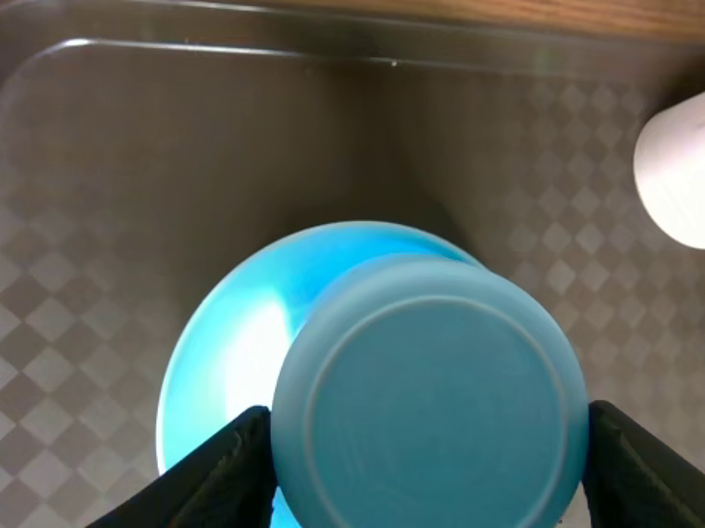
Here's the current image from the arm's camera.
lateral correction for the brown tray at x=169, y=128	left by 10 cm
the brown tray at x=169, y=128 forward separation from fingertips along the approach axis	13 cm
